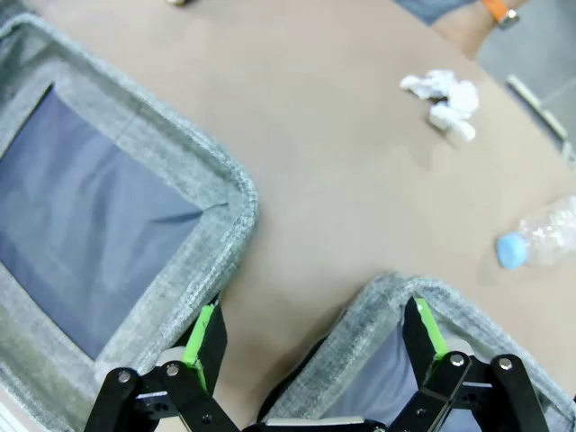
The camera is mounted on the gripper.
From the camera's point of view, is the point at column 542, row 55 or the blue cap @ column 511, row 251 farther away?
A: the blue cap @ column 511, row 251 B: the point at column 542, row 55
B
From the viewpoint of this shot, is the point at column 43, row 338 under 0.4 metres away?
A: Yes B: No
A
depth from camera for the point at column 308, row 79
A: 0.271 metres B: 0.390 metres C: 0.562 metres
A
Looking at this photo, what's the depth of the point at column 64, row 46?
A: 0.112 metres B: 0.072 metres C: 0.046 metres D: 0.174 metres
D
What's the z-distance of the point at column 553, row 93 from the camera?
A: 0.139 metres B: 1.335 metres C: 0.296 metres D: 0.629 metres
B
Tell me if the point at column 501, row 173 is nearer to the camera than 0.6 metres.
A: No B: Yes
B
camera to the point at column 540, row 345 distance pls
A: 0.263 metres B: 0.544 metres
A
Could you tell me how far apart the point at column 553, row 93 and the blue cap @ column 511, row 251 really are?
A: 3.836 metres B: 1.900 metres
B
